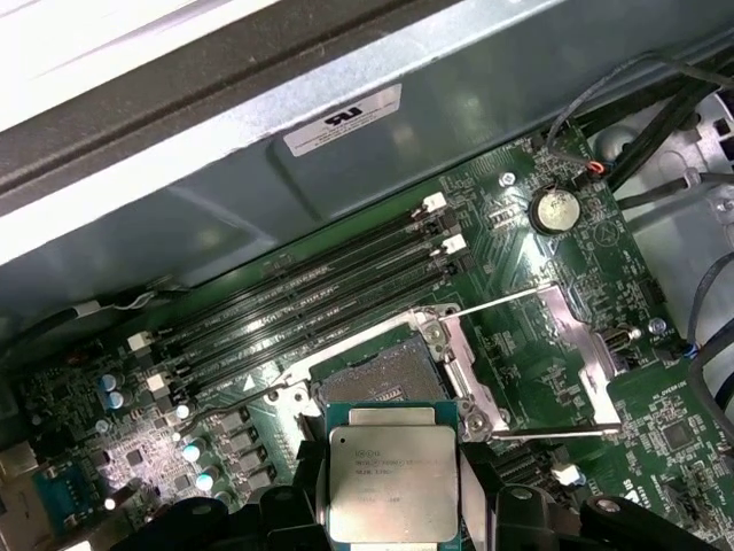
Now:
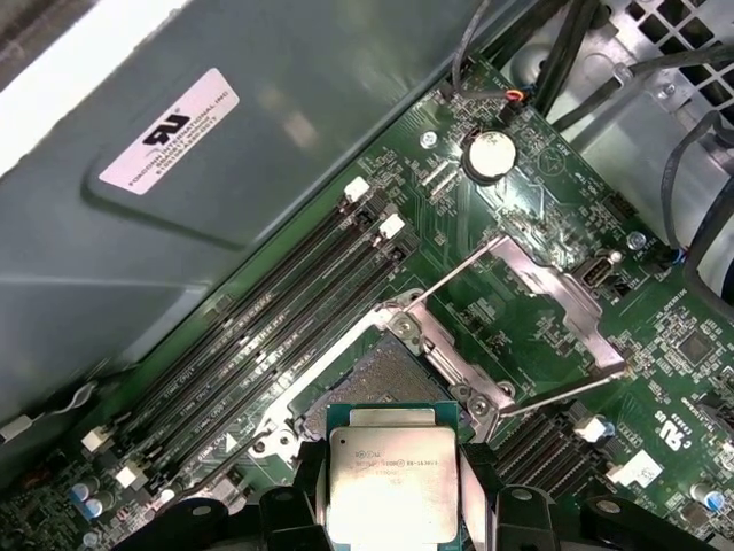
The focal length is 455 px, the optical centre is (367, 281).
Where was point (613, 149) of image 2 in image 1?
[661, 240]
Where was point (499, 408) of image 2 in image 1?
[493, 429]
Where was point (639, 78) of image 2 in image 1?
[705, 186]
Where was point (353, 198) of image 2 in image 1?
[429, 208]
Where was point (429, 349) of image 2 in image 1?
[449, 360]
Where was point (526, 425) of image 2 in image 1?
[510, 453]
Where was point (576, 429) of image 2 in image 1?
[553, 470]
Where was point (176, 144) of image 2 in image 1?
[341, 127]
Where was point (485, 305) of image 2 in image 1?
[508, 339]
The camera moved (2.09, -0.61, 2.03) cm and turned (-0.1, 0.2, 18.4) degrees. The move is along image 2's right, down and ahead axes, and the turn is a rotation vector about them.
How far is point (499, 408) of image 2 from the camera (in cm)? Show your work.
In image 1: (493, 429)
Lens distortion: small
Corrected for the turn = (493, 429) rotated by (0.1, -0.2, -18.4) degrees = (531, 381)
Disparity in x = 531 - 499 = 32 px
Pixels from centre = 531 - 367 = 164 px
Depth = (focal length * move right - pixels from centre * move ahead) / disparity = (455 * 2.09 - 164 * 2.03) / 32 = (950.95 - 332.92) / 32 = 618.03 / 32 = 19.3 cm
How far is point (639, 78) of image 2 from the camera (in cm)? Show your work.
In image 1: (705, 186)
Lens distortion: small
Corrected for the turn = (705, 186) rotated by (0.1, -0.2, -18.4) degrees = (656, 84)
Disparity in x = 656 - 639 = 17 px
Pixels from centre = 656 - 367 = 289 px
Depth = (focal length * move right - pixels from centre * move ahead) / disparity = (455 * 2.09 - 289 * 2.03) / 17 = (950.95 - 586.67) / 17 = 364.28 / 17 = 21.4 cm
